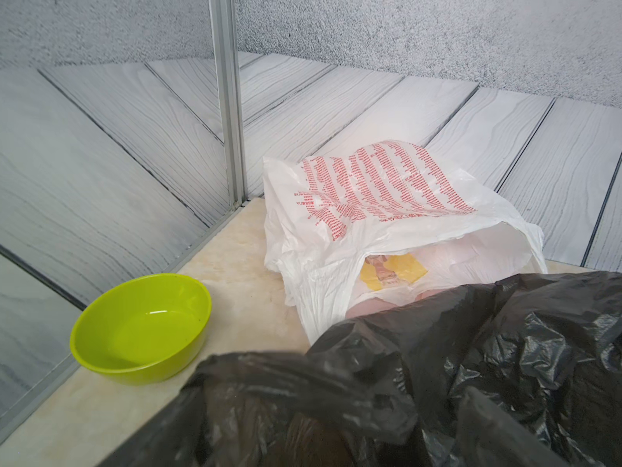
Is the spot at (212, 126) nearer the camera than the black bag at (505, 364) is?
no

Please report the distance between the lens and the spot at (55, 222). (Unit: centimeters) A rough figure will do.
about 27 centimeters

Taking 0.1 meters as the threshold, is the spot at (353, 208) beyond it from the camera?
yes

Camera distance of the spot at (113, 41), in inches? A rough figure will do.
about 12 inches

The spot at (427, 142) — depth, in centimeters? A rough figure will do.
about 45 centimeters

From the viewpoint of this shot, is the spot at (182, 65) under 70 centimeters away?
yes

